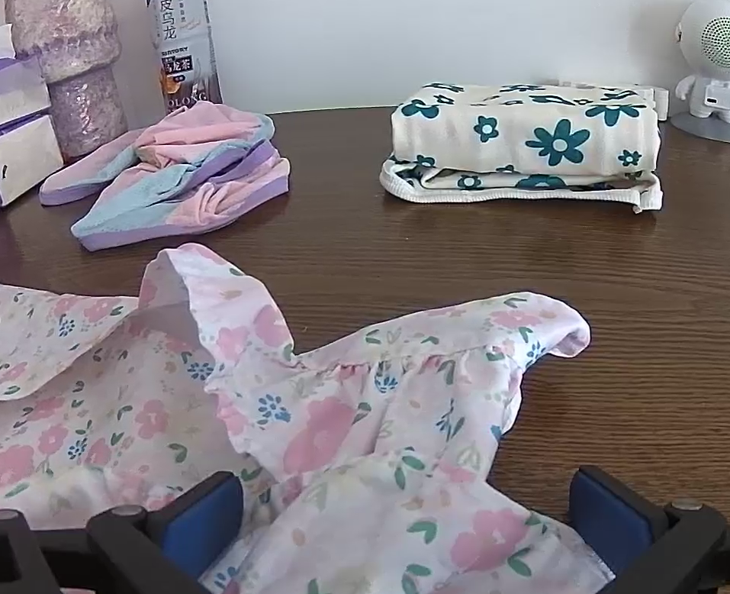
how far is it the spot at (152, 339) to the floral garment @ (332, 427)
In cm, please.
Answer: 7.2
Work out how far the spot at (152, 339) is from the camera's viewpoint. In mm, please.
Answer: 176
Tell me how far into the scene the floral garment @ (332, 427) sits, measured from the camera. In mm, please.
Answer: 142
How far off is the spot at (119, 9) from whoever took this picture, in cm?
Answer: 57.1
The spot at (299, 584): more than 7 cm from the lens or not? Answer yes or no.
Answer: Yes
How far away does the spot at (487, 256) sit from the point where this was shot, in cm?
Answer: 27.9
